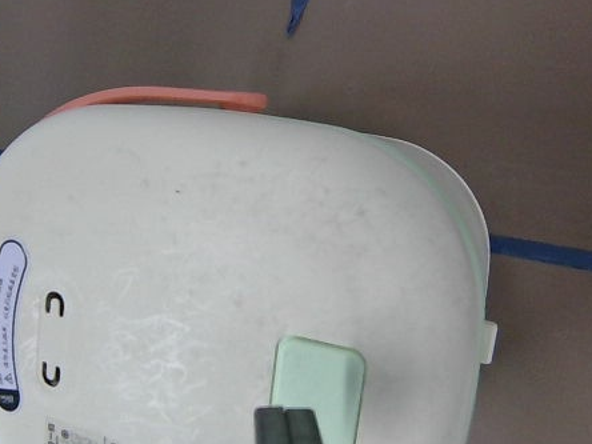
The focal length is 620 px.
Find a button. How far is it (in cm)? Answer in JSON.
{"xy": [322, 391], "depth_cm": 17.6}
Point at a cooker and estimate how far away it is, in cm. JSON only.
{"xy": [210, 303], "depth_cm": 18.6}
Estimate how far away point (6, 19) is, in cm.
44.9
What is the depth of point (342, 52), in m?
0.350
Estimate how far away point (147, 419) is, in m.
0.200
